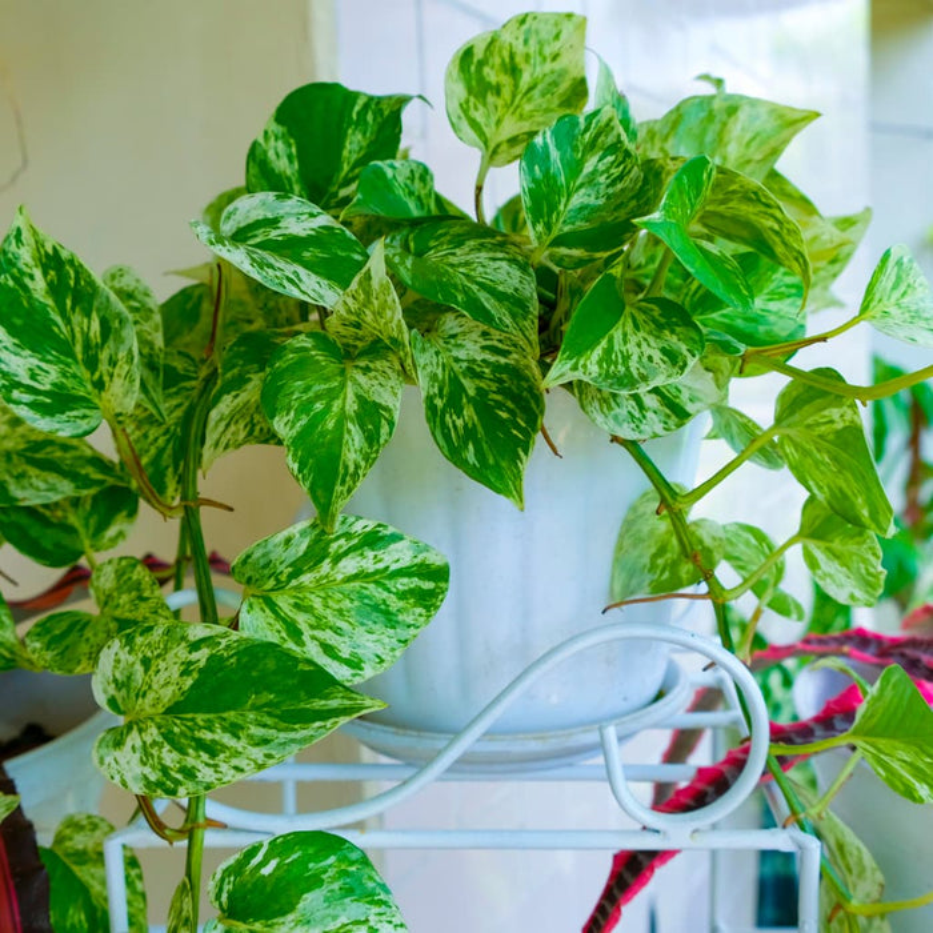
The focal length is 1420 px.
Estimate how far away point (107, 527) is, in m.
0.591
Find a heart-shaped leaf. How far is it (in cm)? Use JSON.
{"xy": [208, 708], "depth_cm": 44.8}
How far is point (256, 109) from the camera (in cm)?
74.9
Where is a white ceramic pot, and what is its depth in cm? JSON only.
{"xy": [519, 577], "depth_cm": 54.5}
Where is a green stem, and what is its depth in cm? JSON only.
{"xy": [803, 341], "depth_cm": 51.4}
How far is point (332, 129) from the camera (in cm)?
54.6
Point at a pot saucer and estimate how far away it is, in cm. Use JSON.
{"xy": [523, 744], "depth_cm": 55.1}
